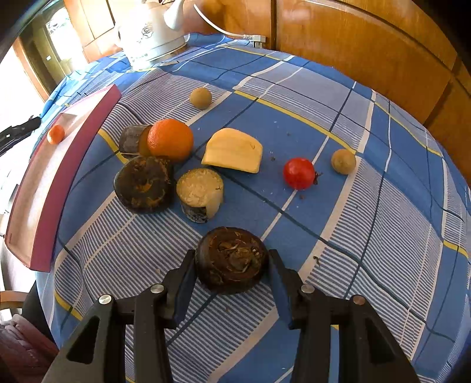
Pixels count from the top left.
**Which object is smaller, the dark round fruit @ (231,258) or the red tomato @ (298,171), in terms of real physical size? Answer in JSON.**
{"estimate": "red tomato"}

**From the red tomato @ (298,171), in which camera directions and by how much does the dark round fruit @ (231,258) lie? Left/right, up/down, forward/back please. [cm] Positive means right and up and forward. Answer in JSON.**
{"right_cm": -5.1, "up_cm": -5.7, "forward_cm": -2.9}

